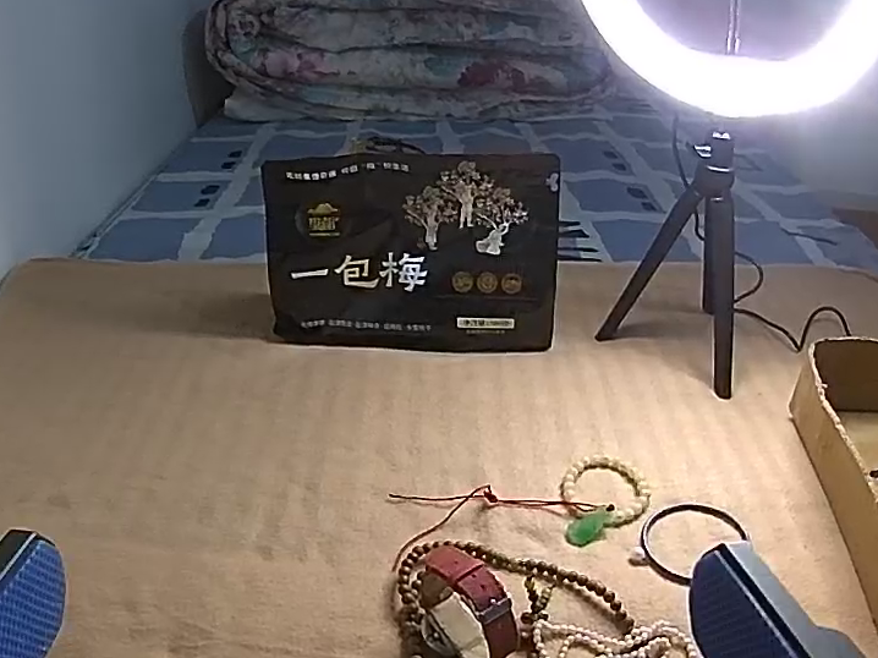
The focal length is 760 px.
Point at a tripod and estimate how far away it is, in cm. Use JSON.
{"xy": [711, 193], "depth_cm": 54.8}
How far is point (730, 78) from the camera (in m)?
0.494
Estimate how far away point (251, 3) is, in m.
1.178
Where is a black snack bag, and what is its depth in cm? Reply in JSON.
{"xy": [384, 248], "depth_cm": 61.4}
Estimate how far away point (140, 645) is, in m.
0.371
